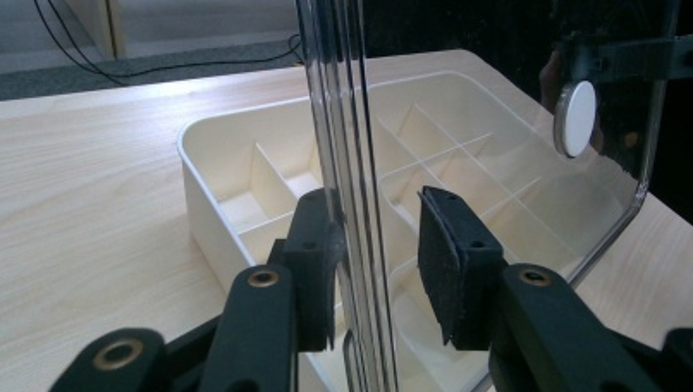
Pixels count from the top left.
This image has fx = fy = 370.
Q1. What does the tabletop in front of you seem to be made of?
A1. Light wood or wood-effect laminate

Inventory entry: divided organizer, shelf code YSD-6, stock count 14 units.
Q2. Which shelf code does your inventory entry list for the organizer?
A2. The shelf code listed for the organizer is YSD-6.

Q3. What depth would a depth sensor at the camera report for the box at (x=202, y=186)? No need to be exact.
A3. approximately 19 centimeters

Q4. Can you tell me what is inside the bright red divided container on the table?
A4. The divided container on the table is cream, not red, and the compartments I can see look empty.

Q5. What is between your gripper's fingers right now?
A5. The edge of a clear panel

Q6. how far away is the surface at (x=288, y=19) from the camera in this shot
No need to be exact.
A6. approximately 172 centimeters

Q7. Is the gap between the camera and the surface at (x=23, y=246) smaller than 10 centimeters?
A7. no

